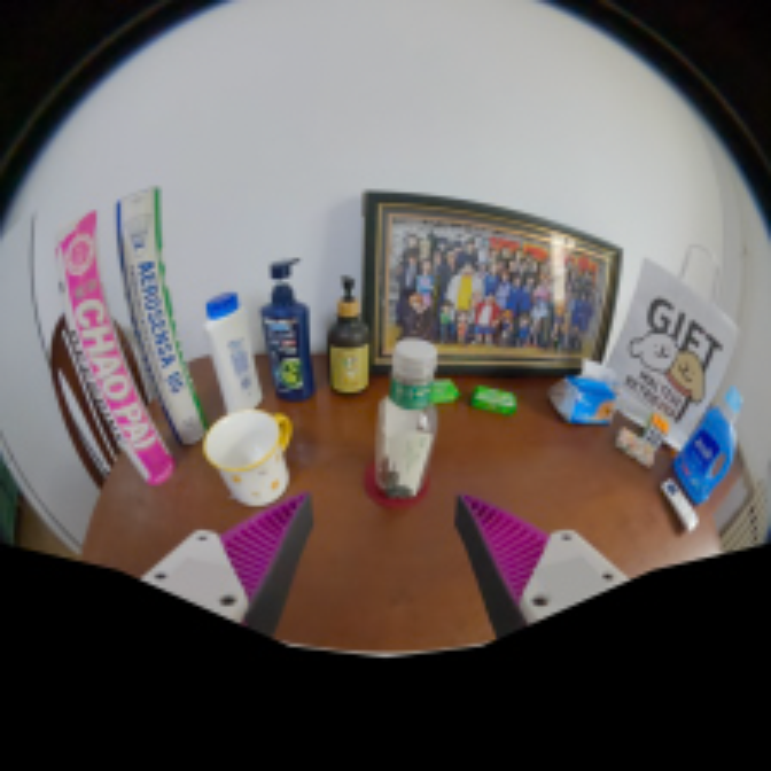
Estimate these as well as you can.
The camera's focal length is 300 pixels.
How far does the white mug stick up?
About 89 mm.
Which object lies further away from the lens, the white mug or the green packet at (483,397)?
The green packet.
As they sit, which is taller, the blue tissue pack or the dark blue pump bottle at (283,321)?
The dark blue pump bottle.
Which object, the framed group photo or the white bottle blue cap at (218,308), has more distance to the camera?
The framed group photo.
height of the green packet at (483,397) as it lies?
About 24 mm.
